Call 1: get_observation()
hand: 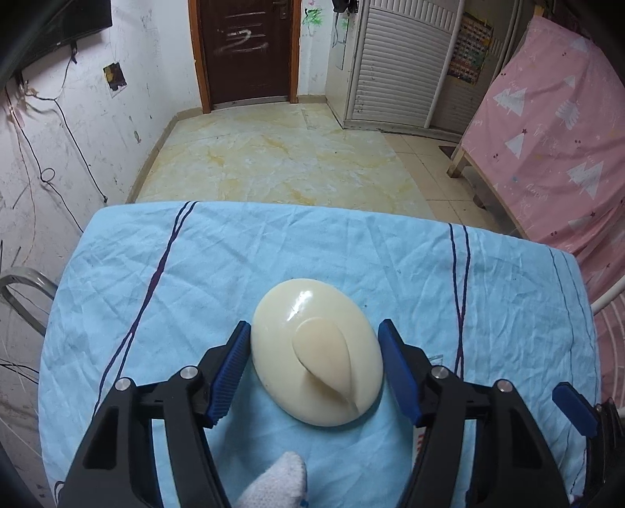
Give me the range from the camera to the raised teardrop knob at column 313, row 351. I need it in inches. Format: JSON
{"result_in": 3.5}

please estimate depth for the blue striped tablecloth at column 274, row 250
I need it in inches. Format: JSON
{"result_in": 5.9}

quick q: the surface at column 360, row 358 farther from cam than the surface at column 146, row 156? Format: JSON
{"result": false}

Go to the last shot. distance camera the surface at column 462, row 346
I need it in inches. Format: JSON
{"result_in": 4.9}

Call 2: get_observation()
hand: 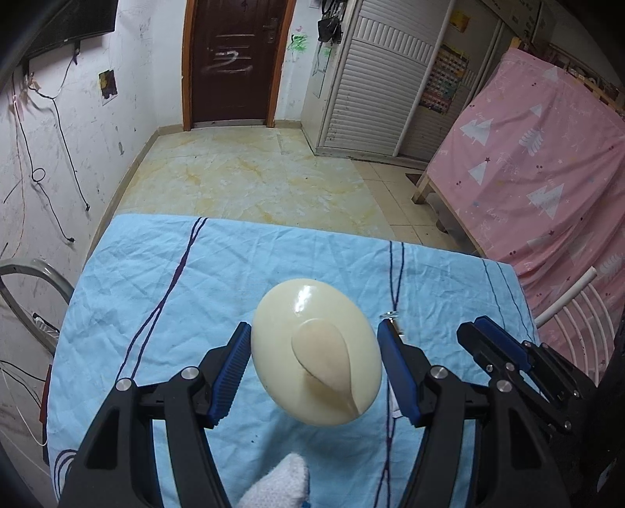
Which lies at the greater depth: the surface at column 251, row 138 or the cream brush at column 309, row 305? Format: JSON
{"result": "surface at column 251, row 138"}

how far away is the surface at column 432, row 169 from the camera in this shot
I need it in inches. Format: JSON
{"result_in": 56.8}

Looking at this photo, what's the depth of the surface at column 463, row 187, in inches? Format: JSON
{"result_in": 48.7}

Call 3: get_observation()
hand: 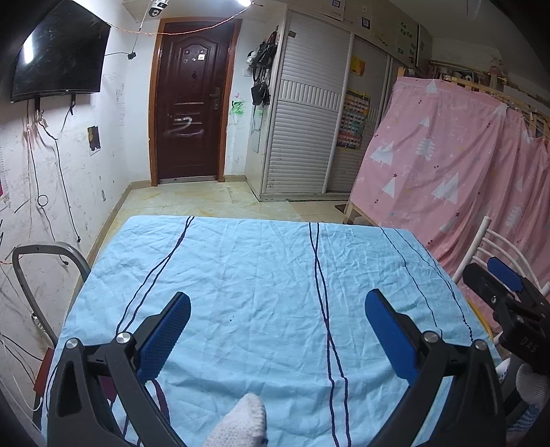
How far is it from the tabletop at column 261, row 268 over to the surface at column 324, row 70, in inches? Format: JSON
{"result_in": 82.8}

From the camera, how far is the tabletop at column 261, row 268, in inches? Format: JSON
{"result_in": 10.5}

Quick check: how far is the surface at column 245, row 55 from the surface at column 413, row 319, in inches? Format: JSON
{"result_in": 101.9}

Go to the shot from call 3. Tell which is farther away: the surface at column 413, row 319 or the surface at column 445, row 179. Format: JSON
{"result": "surface at column 445, row 179"}

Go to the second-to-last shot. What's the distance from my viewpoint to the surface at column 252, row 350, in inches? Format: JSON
{"result_in": 4.4}

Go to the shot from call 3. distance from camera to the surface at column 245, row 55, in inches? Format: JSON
{"result_in": 65.9}

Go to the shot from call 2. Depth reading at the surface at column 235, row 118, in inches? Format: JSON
{"result_in": 76.4}

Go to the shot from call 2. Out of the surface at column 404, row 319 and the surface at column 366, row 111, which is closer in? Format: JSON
{"result": "surface at column 404, row 319"}

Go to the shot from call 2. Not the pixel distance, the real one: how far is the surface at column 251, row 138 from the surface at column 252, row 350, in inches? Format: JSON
{"result_in": 85.2}

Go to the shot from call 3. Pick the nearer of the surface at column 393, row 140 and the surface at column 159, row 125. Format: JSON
{"result": "surface at column 393, row 140"}

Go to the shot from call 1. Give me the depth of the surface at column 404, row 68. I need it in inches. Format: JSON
{"result_in": 46.9}

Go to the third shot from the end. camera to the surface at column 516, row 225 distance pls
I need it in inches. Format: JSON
{"result_in": 37.8}

